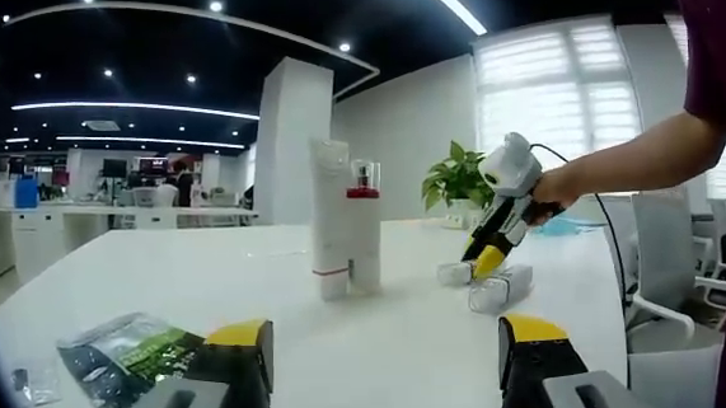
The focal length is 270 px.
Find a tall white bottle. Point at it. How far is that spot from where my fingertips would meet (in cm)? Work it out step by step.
Where the fingertips would meet: at (375, 301), depth: about 12.4 cm
Tall white bottle: at (328, 155), depth: about 29.2 cm
Ahead = object depth - fingertip depth = 29.2 - 12.4 = 16.8 cm
Right of the fingertips: about -5.6 cm
Down from the fingertips: about -9.7 cm
Distance = sqrt(ahead^2 + right^2 + down^2) = sqrt(16.8^2 + (-5.6)^2 + (-9.7)^2) = 20.2 cm
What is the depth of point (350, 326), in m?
0.22
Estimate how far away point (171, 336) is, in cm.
14.1
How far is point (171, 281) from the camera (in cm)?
26.4
